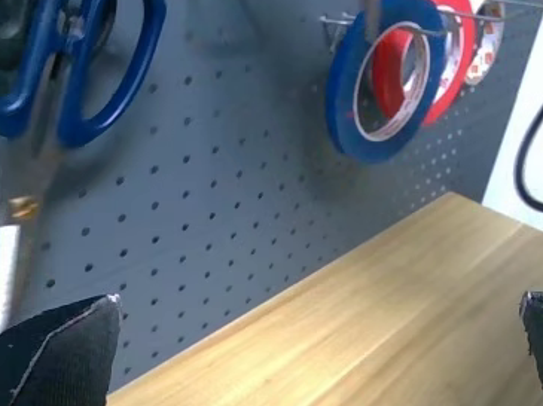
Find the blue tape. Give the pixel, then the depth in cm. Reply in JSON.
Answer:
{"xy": [339, 89], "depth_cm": 38.2}

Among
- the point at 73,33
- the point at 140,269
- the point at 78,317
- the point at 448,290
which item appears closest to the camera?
the point at 78,317

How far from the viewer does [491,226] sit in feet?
2.198

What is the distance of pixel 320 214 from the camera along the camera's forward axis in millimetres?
509

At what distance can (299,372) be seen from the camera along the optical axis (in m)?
0.434

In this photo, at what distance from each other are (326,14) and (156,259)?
19.5 centimetres

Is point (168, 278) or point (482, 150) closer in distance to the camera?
point (168, 278)

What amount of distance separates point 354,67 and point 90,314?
319mm

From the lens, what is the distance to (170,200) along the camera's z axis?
14.30 inches

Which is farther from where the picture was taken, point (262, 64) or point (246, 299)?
point (246, 299)

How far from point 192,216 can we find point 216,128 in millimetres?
60

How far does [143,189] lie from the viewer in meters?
0.342

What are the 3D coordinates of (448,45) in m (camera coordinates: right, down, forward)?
(0.141, -0.125, 0.482)

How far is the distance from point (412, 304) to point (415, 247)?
0.099 metres

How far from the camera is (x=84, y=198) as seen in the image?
311mm

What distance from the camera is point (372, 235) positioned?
0.611 meters

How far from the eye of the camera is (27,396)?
0.066 metres

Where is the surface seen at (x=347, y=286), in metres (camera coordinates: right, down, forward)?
(0.069, 0.078, 0.535)
